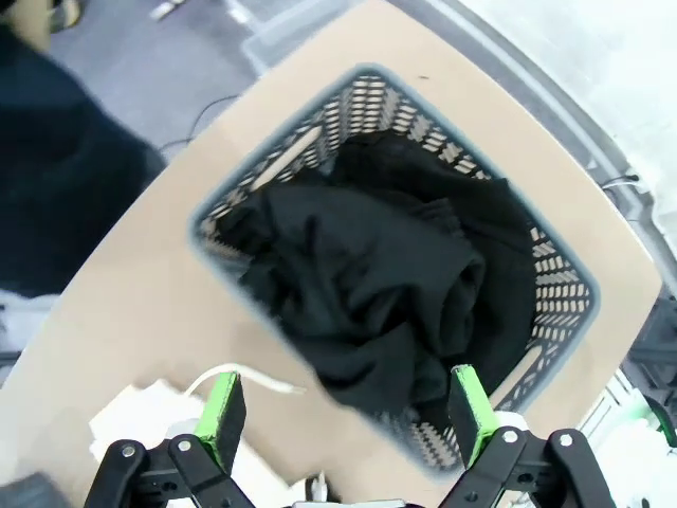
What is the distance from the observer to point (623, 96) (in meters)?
1.093

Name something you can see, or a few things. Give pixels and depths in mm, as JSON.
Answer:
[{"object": "black bottoms", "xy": [370, 286], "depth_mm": 228}]

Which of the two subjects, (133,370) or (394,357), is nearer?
(394,357)

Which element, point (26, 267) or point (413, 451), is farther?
point (26, 267)

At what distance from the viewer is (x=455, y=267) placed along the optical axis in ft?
0.679

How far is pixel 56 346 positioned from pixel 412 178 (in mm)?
466

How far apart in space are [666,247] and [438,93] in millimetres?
1608

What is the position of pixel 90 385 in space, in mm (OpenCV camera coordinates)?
(-306, 162, 384)

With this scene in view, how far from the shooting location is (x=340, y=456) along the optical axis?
1.265ft

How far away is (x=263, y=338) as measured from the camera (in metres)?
0.397

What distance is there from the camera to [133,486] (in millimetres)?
75

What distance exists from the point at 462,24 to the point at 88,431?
72.82 inches

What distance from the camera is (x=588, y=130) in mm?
1342

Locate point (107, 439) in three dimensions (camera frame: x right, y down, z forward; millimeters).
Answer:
(-265, 212, 346)

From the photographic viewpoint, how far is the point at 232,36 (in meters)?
1.400

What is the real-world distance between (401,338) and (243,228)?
164mm

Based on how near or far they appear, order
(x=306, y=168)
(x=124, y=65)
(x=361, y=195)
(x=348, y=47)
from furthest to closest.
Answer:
(x=124, y=65) → (x=348, y=47) → (x=306, y=168) → (x=361, y=195)

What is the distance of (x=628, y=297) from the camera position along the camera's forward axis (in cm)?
41.4
